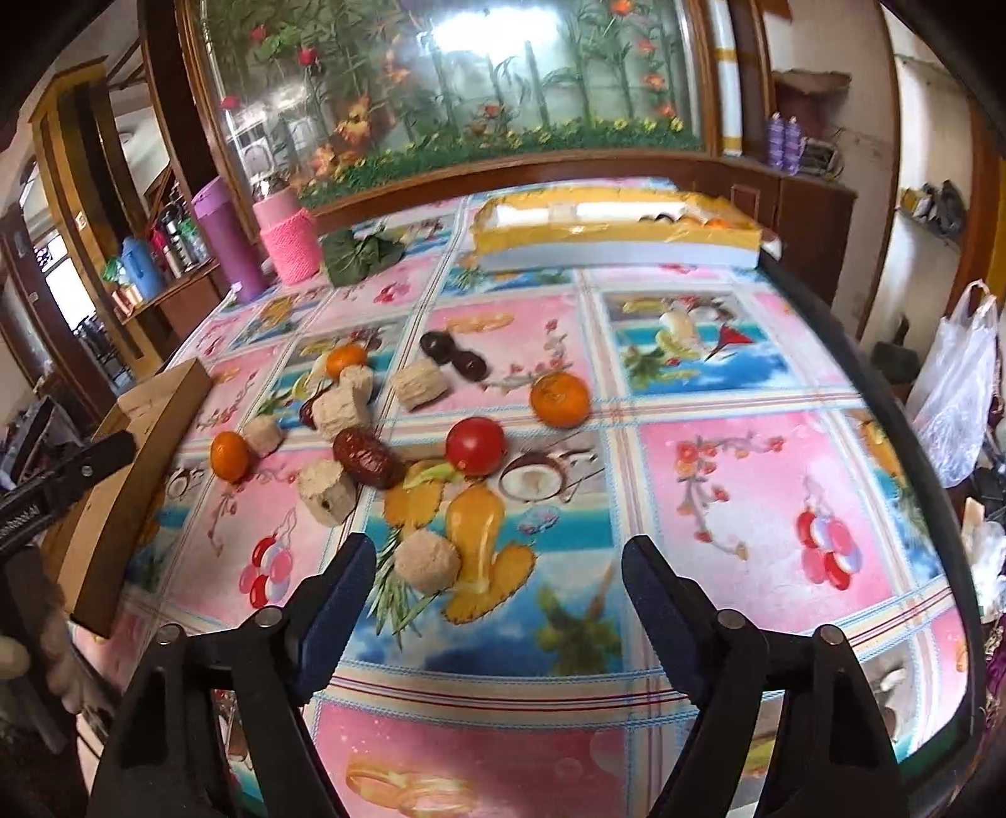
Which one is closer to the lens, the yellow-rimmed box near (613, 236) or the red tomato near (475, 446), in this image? red tomato
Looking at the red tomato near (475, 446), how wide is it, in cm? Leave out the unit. 3
